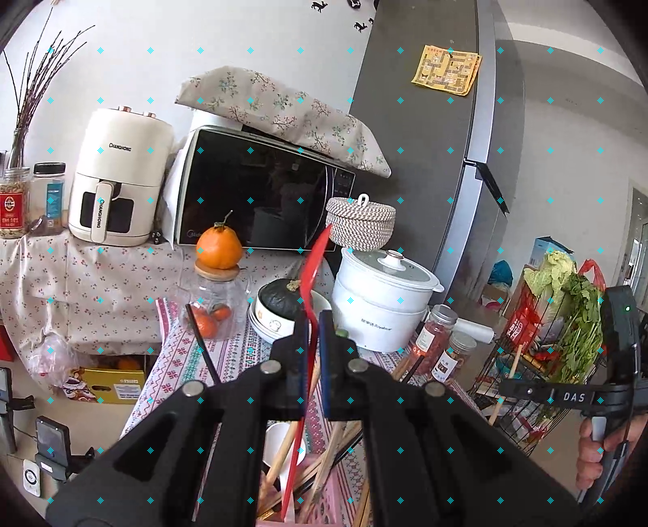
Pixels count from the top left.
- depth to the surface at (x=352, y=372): 8 centimeters.
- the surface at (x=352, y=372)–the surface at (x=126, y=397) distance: 67 centimeters.
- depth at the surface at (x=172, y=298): 50 centimeters.
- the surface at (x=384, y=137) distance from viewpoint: 79 centimeters.
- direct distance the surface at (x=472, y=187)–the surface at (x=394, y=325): 45 centimeters.
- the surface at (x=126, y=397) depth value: 41 centimeters.
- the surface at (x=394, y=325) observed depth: 46 centimeters.
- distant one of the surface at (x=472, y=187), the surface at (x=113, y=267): The surface at (x=472, y=187).
